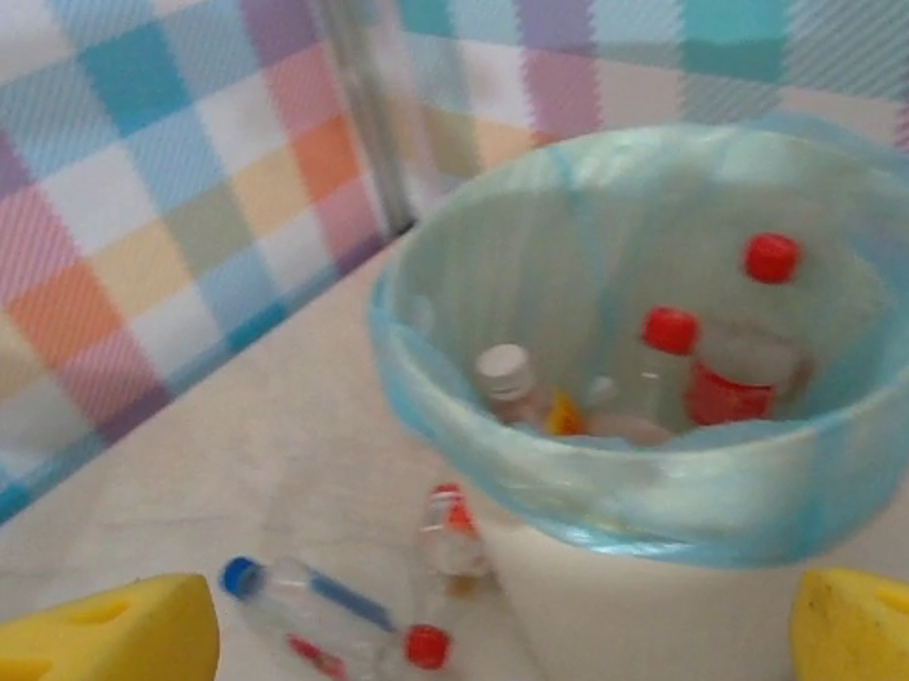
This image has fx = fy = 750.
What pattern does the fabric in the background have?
The fabric has a multicolored checked pattern.
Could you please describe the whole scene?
A pale bin lined with a translucent bluish bag stands on a light surface and contains plastic bottles with red and white caps. More clear bottles, with red and blue caps, lie beside it. Colorful checked fabric hangs in the background, and two yellow gripper fingers are visible at the lower edges.
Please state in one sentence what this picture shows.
The picture shows a pale bin with a translucent bluish liner holding several plastic bottles, with more bottles lying on the surface beside it.
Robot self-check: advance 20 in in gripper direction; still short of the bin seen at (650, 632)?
No
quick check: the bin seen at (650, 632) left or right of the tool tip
Right
